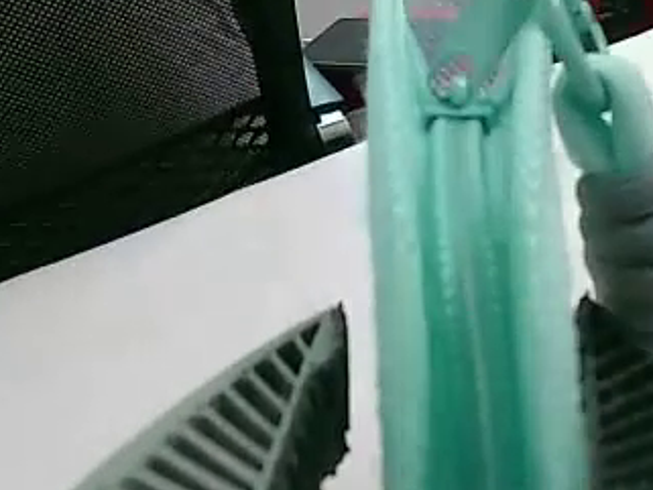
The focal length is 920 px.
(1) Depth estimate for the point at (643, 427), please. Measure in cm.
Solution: 10.3 centimetres.
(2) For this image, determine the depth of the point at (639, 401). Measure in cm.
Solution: 10.7 centimetres.
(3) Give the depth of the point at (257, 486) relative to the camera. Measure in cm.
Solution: 10.1 centimetres.
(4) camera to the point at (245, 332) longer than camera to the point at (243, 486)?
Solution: Yes.
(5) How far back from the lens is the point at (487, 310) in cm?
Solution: 10.4 centimetres.
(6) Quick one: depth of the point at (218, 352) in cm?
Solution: 41.3 centimetres.
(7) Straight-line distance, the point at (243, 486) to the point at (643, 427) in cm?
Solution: 4.4 centimetres.
